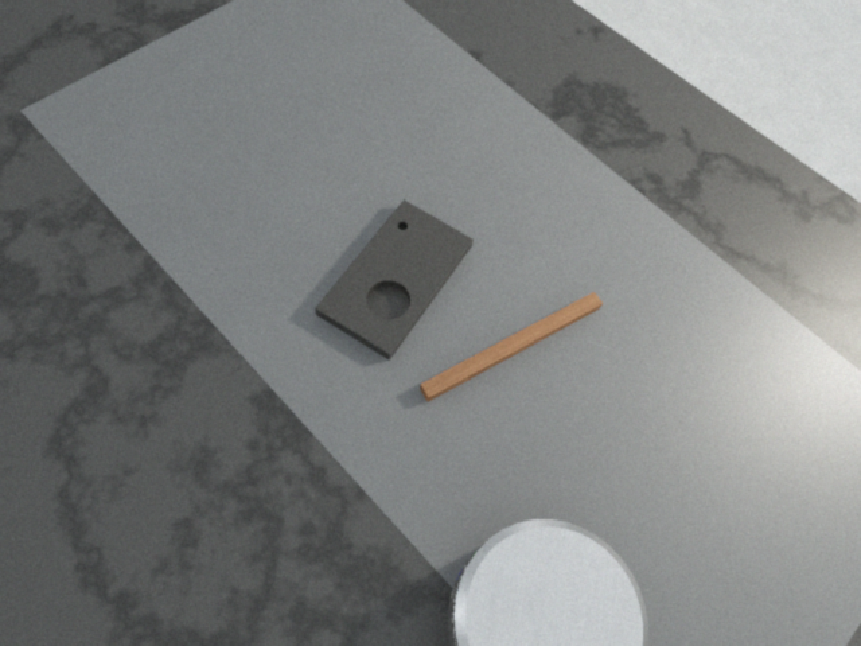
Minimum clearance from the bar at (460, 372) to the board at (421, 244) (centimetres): 2 centimeters
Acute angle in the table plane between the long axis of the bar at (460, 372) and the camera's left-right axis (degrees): 31 degrees
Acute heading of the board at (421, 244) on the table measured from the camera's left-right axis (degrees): 58 degrees
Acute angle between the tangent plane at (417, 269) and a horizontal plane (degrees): 0 degrees
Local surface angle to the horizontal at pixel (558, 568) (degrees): 0 degrees
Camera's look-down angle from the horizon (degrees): 63 degrees
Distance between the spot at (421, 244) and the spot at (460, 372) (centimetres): 8 centimeters
